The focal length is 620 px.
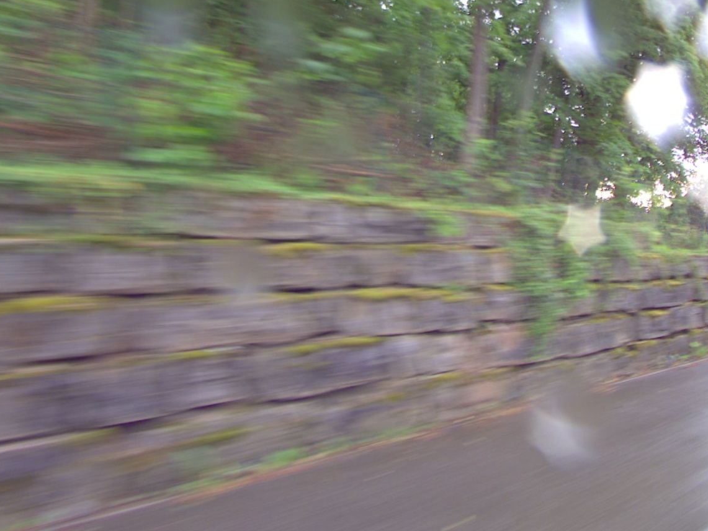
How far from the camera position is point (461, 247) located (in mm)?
5666

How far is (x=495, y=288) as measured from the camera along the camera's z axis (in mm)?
5757

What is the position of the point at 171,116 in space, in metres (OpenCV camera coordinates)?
(-1.29, -1.03, 4.55)

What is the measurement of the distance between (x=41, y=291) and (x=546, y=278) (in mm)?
4446

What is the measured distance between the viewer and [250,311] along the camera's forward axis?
430 cm

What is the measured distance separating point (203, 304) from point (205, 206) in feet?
2.15

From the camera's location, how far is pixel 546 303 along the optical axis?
20.0 ft

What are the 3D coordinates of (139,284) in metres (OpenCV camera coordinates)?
(-1.31, 0.11, 3.96)

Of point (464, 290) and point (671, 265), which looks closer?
point (464, 290)

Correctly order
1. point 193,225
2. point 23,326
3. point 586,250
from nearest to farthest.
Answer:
point 23,326, point 193,225, point 586,250

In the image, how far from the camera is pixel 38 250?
143 inches

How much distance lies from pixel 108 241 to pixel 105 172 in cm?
44

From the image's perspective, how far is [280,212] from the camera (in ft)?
15.3

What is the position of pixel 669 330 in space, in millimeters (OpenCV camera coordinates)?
(4179, 840, 7798)

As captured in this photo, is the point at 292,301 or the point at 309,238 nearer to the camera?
the point at 292,301

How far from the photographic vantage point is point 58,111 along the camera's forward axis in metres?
4.56

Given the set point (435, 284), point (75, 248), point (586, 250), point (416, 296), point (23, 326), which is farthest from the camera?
point (586, 250)

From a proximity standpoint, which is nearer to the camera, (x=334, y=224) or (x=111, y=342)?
(x=111, y=342)

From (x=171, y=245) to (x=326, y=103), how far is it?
1.98 m

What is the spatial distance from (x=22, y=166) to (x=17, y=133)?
445 mm

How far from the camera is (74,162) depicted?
447 cm

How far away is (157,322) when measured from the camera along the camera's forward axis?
3.97 metres

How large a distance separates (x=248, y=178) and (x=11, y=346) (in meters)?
1.87
